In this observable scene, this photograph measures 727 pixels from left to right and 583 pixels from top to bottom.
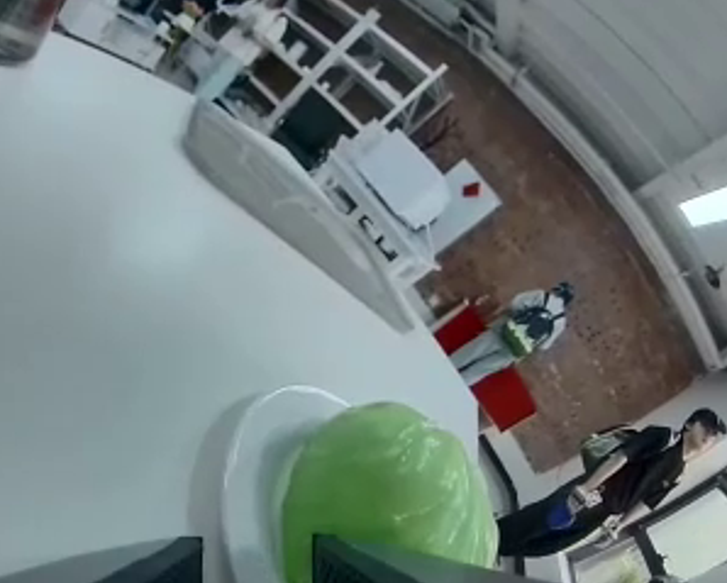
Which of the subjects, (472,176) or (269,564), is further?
(472,176)

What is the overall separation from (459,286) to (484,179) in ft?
3.623

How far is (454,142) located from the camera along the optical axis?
3.843m

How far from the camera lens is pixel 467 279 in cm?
389.1

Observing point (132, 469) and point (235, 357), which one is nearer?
point (132, 469)

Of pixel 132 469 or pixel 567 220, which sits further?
pixel 567 220

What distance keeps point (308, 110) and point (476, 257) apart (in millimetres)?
2207

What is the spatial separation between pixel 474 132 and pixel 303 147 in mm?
1733

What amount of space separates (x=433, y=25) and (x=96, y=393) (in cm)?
488.3

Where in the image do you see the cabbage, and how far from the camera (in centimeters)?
[389,489], 10.8 centimeters

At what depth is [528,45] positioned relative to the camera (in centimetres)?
333.6

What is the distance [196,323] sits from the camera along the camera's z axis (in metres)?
0.160

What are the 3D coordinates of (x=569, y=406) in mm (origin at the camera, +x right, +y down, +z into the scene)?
(2161, 1097, 3633)

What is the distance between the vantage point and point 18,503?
2.14 inches

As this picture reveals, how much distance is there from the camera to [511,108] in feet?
12.196

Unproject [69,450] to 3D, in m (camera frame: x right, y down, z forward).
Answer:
(-0.080, 0.043, 0.075)

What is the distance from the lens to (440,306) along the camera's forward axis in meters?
3.959

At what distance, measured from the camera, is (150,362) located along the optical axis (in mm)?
122
